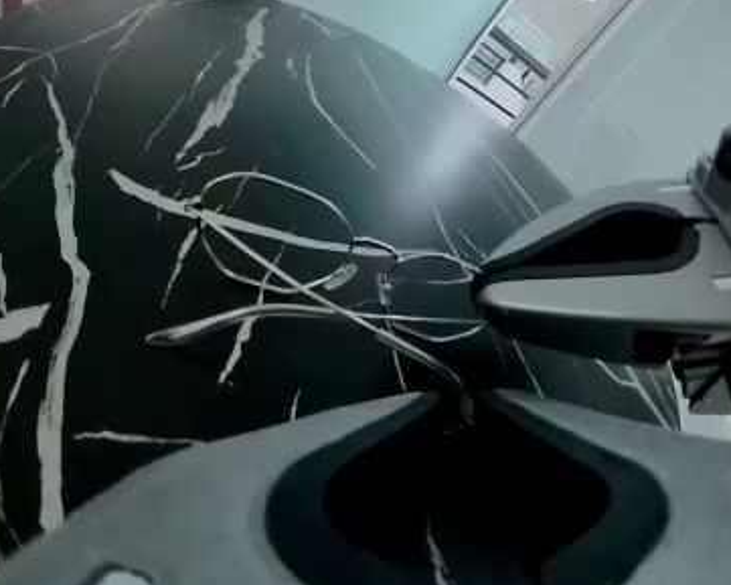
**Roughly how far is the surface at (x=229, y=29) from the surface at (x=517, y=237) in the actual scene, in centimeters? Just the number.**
35.5

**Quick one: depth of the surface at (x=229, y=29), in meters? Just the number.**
0.255

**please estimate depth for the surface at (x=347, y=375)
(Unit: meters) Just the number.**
0.126

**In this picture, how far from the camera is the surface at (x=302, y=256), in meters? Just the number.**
0.150

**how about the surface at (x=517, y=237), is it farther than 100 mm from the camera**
Yes.

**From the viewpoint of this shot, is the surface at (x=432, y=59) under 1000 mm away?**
No.

